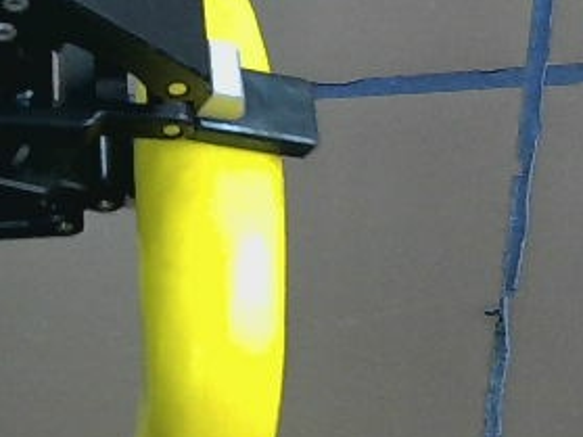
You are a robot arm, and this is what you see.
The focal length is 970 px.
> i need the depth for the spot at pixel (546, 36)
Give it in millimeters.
About 471 mm.
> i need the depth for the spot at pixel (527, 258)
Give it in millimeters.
About 441 mm.
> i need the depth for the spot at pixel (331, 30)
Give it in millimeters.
About 523 mm.
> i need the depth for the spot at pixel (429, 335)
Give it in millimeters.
About 448 mm.
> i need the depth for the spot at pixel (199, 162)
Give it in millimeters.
About 256 mm.
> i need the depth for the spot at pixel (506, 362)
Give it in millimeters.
About 430 mm.
